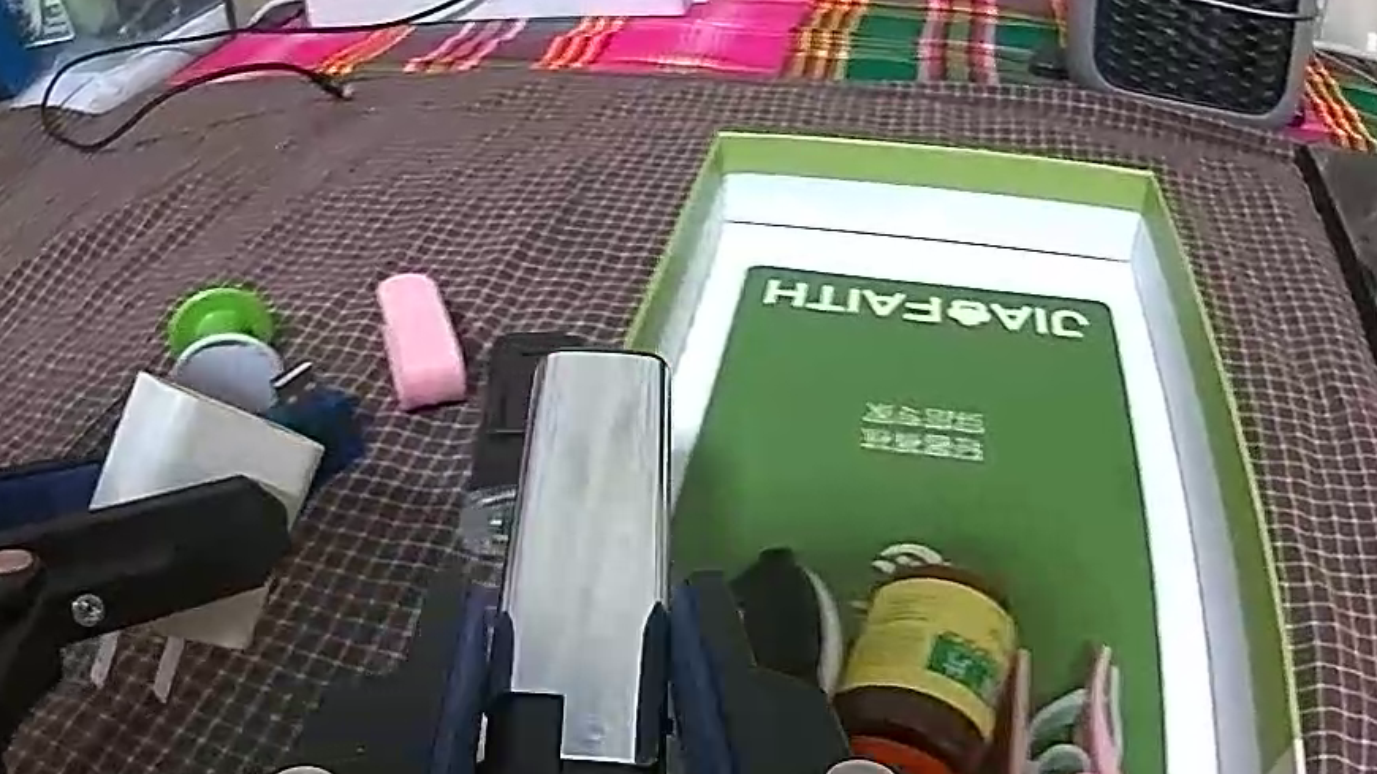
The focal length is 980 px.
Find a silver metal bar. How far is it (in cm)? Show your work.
Position in the image: (586, 576)
Endpoints: (510, 547), (666, 561)
Apparent size = sqrt((666 - 510)^2 + (561 - 547)^2) = 157 px
Physical size ≈ 2.1 cm
Depth = focal length * physical size / apparent size = 980 * 2.1 / 157 = 13.1 cm
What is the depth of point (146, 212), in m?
0.41
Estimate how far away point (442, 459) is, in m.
0.26
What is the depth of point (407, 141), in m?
0.43
